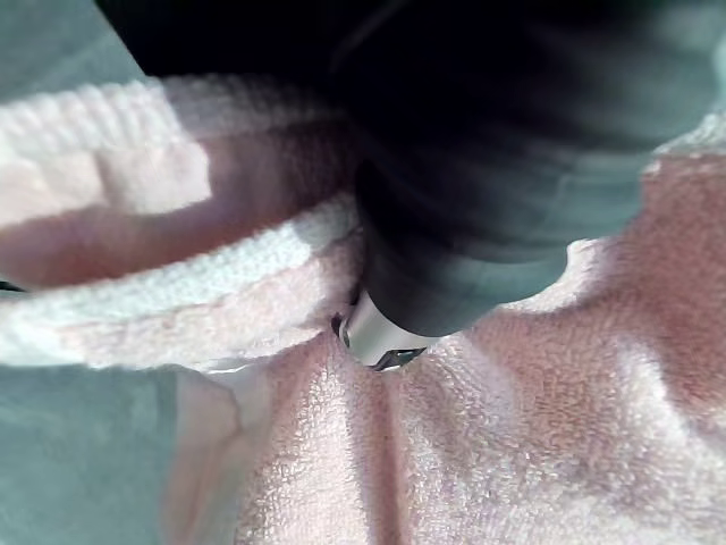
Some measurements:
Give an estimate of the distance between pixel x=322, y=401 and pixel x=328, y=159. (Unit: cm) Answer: 8.1
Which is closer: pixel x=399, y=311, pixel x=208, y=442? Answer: pixel x=399, y=311
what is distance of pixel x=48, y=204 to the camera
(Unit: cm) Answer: 9.3
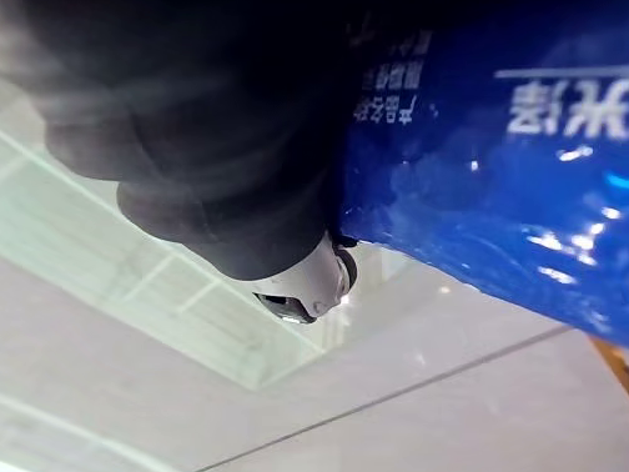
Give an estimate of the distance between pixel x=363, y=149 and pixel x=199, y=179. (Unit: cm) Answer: 3.8
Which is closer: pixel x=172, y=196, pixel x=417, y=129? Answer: pixel x=417, y=129
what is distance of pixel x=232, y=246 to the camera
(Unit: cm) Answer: 10.2
